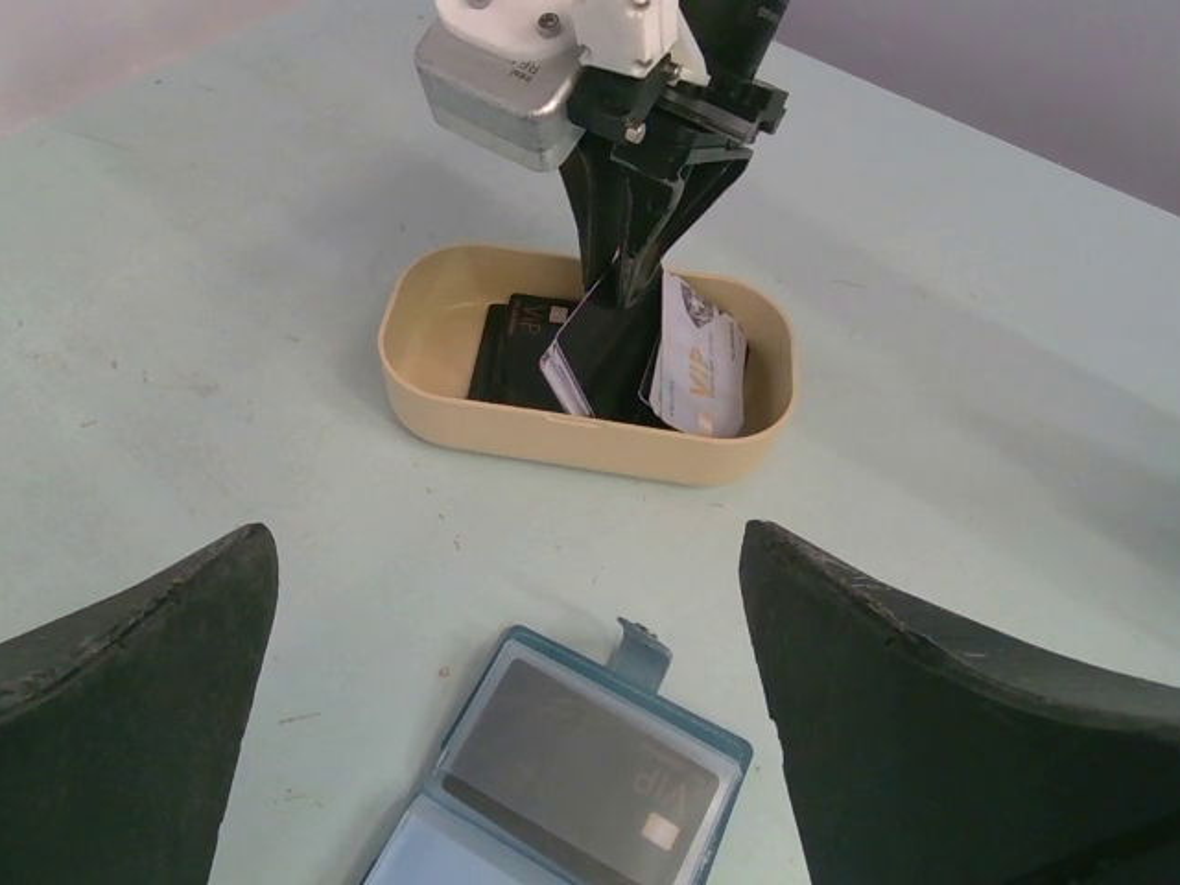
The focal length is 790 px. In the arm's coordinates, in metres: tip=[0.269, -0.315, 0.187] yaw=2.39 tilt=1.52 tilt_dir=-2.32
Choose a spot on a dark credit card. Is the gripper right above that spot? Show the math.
Dark credit card: pixel (563, 773)
Spot straight below the gripper: (496, 775)
Error right in the picture ~ 0.024 m
Error up in the picture ~ 0.001 m
Picture right, in the arm's axes = (cos(yaw), sin(yaw)) = (cos(2.39), sin(2.39)) = (-0.731, 0.683)
Picture up, in the arm's axes = (-sin(yaw), cos(yaw)) = (-0.683, -0.731)
Move = error right * picture right + error up * picture up = 0.024 * (-0.731, 0.683) + 0.001 * (-0.683, -0.731) = (-0.018, 0.016) m
New position = tip + move = (0.269, -0.315) + (-0.018, 0.016) = (0.251, -0.299) m
Distance to move = sqrt((-0.018)**2 + 0.016**2) = 0.024 m
Lined up (within 0.02 m)? 0.024 >= 0.02, so no
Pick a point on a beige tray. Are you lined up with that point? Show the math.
Beige tray: pixel (465, 277)
Spot straight below the gripper: (496, 775)
Error right in the picture ~ -0.020 m
Error up in the picture ~ 0.239 m
Picture right, in the arm's axes = (cos(yaw), sin(yaw)) = (cos(2.39), sin(2.39)) = (-0.731, 0.683)
Picture up, in the arm's axes = (-sin(yaw), cos(yaw)) = (-0.683, -0.731)
Move = error right * picture right + error up * picture up = -0.020 * (-0.731, 0.683) + 0.239 * (-0.683, -0.731) = (-0.149, -0.188) m
New position = tip + move = (0.269, -0.315) + (-0.149, -0.188) = (0.120, -0.503) m
Distance to move = sqrt((-0.149)**2 + (-0.188)**2) = 0.240 m
Lined up (within 0.02 m)? 0.240 >= 0.02, so no
